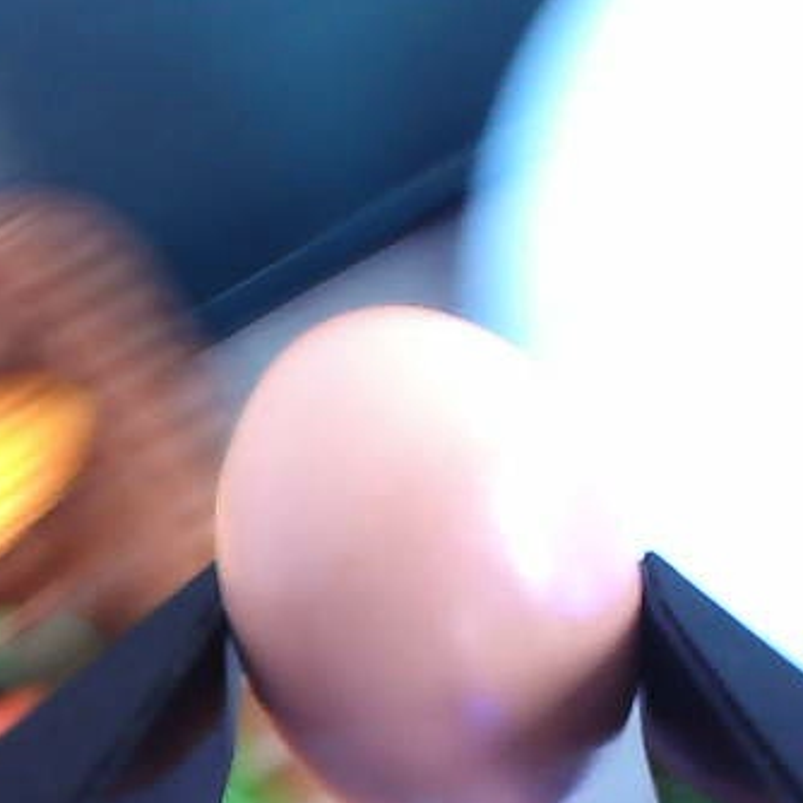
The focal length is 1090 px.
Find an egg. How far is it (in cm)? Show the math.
Position in the image: (431, 585)
Opposite edges: (246, 667), (599, 490)
Apparent size = sqrt((599 - 246)**2 + (667 - 490)**2) = 395 px
Physical size ~ 3.9 cm
Depth = focal length * physical size / apparent size = 1090 * 3.9 / 395 = 10.8 cm
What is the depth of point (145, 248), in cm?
33.6
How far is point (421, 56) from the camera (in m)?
0.373
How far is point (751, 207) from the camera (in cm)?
24.2
